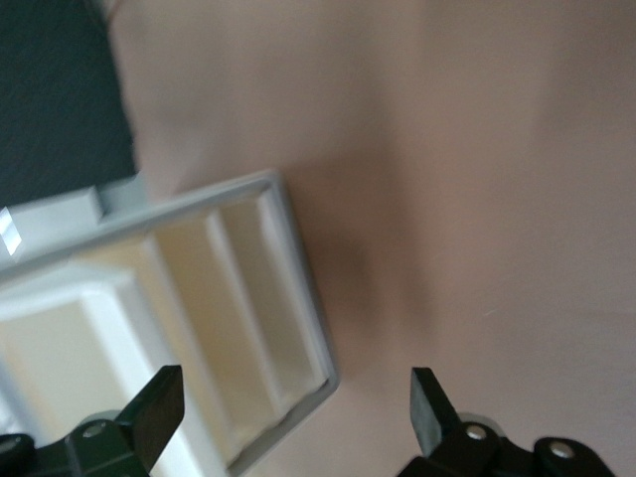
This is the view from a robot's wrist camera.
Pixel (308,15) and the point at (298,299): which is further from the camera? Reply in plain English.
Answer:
It's the point at (298,299).
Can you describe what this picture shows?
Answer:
Two black gripper fingers reach in from the bottom edge, with a blurry cream and white object with a grey rim on the left, a dark panel at the top left, and a pinkish-brown surface behind.
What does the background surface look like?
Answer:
It is a plain, smooth, pinkish-brown surface with soft shadows.
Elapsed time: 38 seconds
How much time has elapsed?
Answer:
38 seconds
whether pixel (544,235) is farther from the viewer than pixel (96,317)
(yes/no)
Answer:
No
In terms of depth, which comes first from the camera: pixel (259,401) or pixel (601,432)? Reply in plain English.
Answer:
Pixel (601,432).
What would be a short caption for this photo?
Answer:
Robot gripper near a pale, grey-rimmed object
